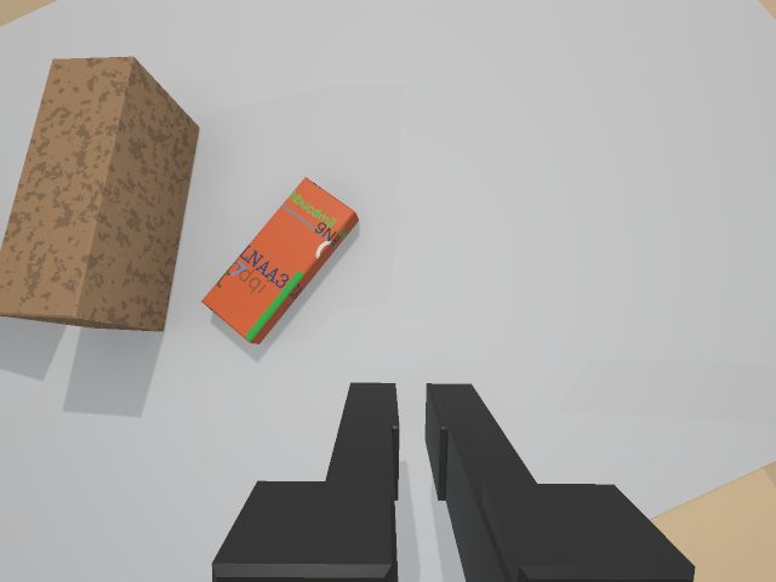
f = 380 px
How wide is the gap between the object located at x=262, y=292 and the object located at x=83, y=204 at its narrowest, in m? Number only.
0.02

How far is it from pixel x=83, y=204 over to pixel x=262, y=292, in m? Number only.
0.07

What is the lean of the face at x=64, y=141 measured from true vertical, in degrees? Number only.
90

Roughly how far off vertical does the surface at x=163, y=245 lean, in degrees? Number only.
0

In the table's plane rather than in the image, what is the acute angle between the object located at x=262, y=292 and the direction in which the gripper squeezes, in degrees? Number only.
53

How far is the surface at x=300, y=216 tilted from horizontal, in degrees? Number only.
0

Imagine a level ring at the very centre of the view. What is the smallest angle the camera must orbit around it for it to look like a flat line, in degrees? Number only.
77

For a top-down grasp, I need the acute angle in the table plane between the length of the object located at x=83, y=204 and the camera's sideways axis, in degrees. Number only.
87

